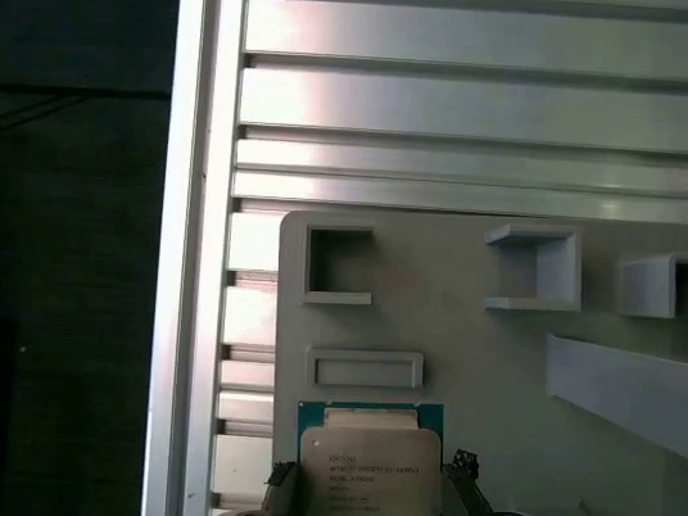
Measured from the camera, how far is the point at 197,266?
27.8cm

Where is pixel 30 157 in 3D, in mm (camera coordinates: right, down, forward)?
(-702, -226, 1130)

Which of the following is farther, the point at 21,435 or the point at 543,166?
the point at 21,435

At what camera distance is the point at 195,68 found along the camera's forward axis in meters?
0.28

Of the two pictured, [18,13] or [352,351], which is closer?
[352,351]

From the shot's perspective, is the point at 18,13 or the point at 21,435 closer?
the point at 21,435

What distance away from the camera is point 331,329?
26.4cm

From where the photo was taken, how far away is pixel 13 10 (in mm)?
1160

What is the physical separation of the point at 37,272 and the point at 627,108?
3.878 feet

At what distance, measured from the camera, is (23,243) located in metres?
1.12

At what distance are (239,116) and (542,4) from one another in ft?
0.58

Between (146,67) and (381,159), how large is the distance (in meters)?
1.04

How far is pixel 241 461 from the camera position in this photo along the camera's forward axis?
0.875 feet

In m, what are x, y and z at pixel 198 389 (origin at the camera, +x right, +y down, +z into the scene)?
(-0.078, 0.071, 0.270)

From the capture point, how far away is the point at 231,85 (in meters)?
0.28

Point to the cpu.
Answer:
[370, 476]

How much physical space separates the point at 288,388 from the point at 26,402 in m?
1.09

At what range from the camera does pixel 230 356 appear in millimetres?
273
